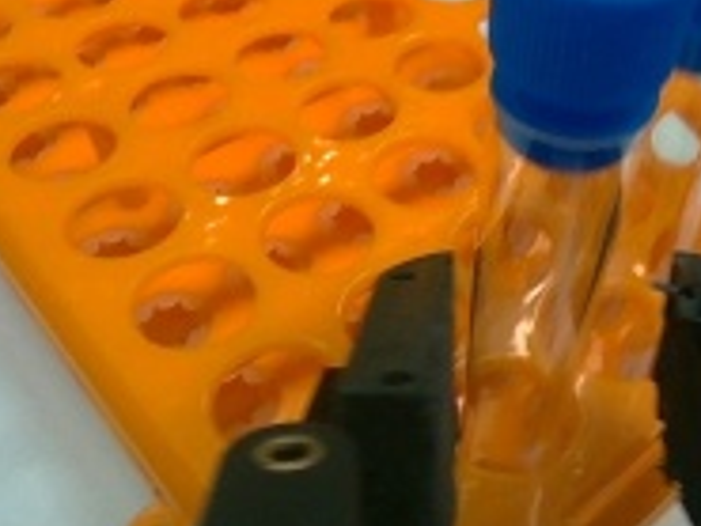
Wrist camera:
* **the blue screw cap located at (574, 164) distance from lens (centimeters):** 6.7
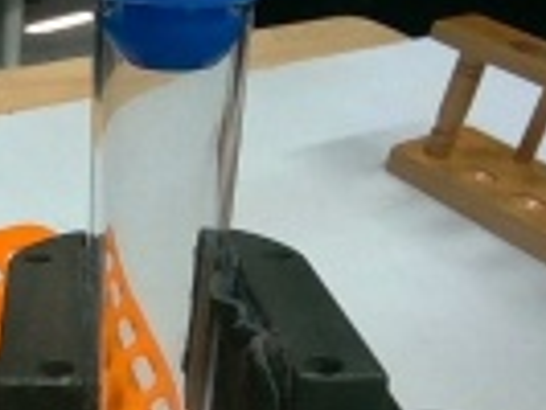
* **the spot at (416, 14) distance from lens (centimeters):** 150.7
